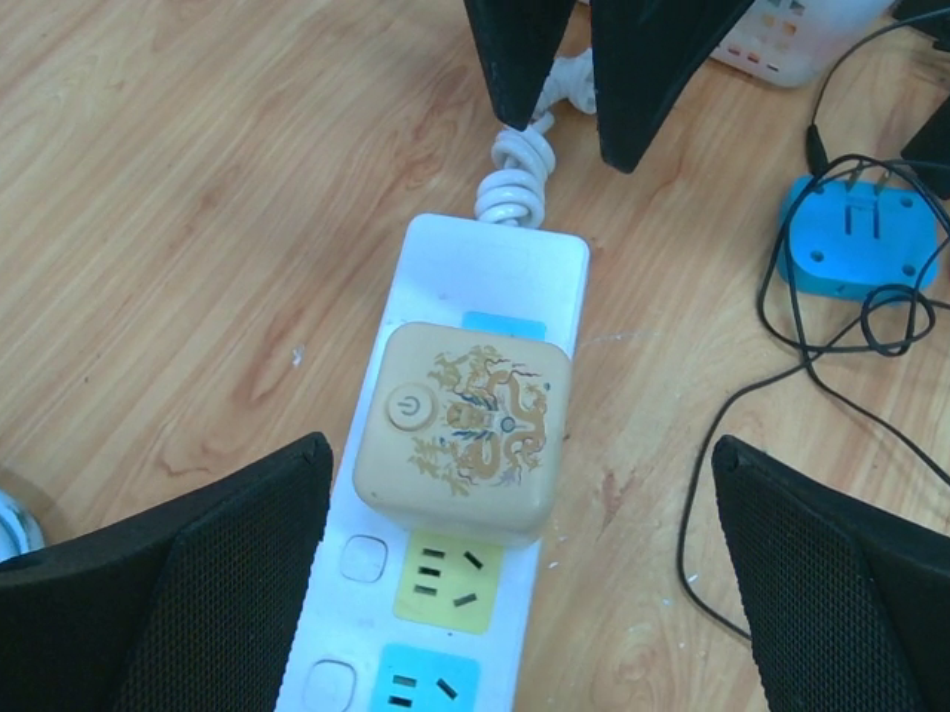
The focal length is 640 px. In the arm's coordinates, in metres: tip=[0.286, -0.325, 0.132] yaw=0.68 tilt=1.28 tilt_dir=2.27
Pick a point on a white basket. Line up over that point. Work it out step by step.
White basket: at (790, 36)
Where the gripper would land: (522, 472)
Gap right in the picture ≈ 0.118 m
Gap up in the picture ≈ 0.216 m
Picture right, in the arm's axes = (cos(yaw), sin(yaw)) = (cos(0.68), sin(0.68)) = (0.778, 0.629)
Picture up, in the arm's axes = (-sin(yaw), cos(yaw)) = (-0.629, 0.778)
Move = gap right × picture right + gap up × picture up = 0.118 × (0.778, 0.629) + 0.216 × (-0.629, 0.778) = (-0.044, 0.242) m
New position = tip + move = (0.286, -0.325) + (-0.044, 0.242) = (0.242, -0.083) m
Length of the move = √((-0.044)² + 0.242²) = 0.246 m
Lined up to begin with (within 0.02 m)? 0.246 ≥ 0.02, so no
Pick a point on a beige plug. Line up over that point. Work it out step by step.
Beige plug: at (459, 459)
Where the gripper would land: (522, 472)
Gap right in the picture ≈ -0.017 m
Gap up in the picture ≈ 0.002 m
Picture right, in the arm's axes = (cos(yaw), sin(yaw)) = (cos(0.68), sin(0.68)) = (0.778, 0.629)
Picture up, in the arm's axes = (-sin(yaw), cos(yaw)) = (-0.629, 0.778)
Move = gap right × picture right + gap up × picture up = -0.017 × (0.778, 0.629) + 0.002 × (-0.629, 0.778) = (-0.014, -0.009) m
New position = tip + move = (0.286, -0.325) + (-0.014, -0.009) = (0.272, -0.334) m
Length of the move = √((-0.014)² + (-0.009)²) = 0.017 m
Lined up to begin with (within 0.02 m)? 0.017 < 0.02, so yes
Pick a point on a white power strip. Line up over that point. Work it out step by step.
White power strip: at (489, 278)
Where the gripper would land: (522, 472)
Gap right in the picture ≈ -0.018 m
Gap up in the picture ≈ 0.094 m
Picture right, in the arm's axes = (cos(yaw), sin(yaw)) = (cos(0.68), sin(0.68)) = (0.778, 0.629)
Picture up, in the arm's axes = (-sin(yaw), cos(yaw)) = (-0.629, 0.778)
Move = gap right × picture right + gap up × picture up = -0.018 × (0.778, 0.629) + 0.094 × (-0.629, 0.778) = (-0.073, 0.062) m
New position = tip + move = (0.286, -0.325) + (-0.073, 0.062) = (0.213, -0.263) m
Length of the move = √((-0.073)² + 0.062²) = 0.096 m
Lined up to begin with (within 0.02 m)? 0.096 ≥ 0.02, so no
